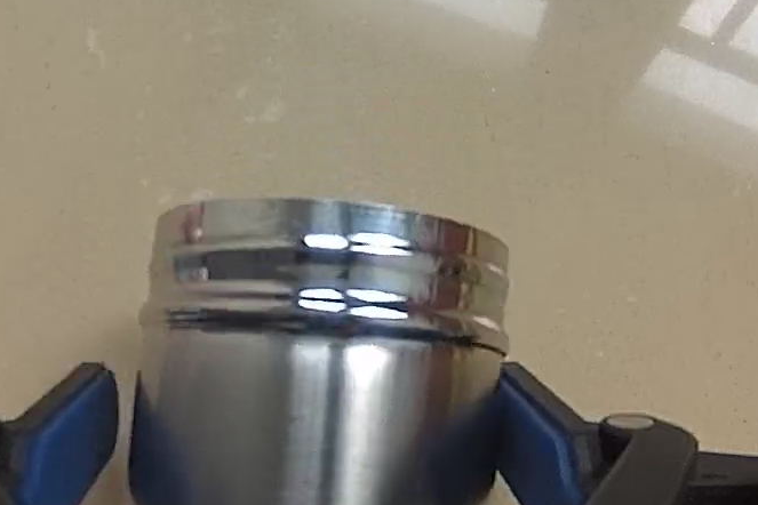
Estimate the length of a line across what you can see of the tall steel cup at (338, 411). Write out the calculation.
Real span ≈ 5.1 cm
Edges: (136, 397), (492, 422)
Span in the image = sqrt((492 - 136)^2 + (422 - 397)^2) = 357 px
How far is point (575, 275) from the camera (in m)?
0.18
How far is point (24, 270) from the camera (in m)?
0.19
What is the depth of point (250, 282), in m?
0.11
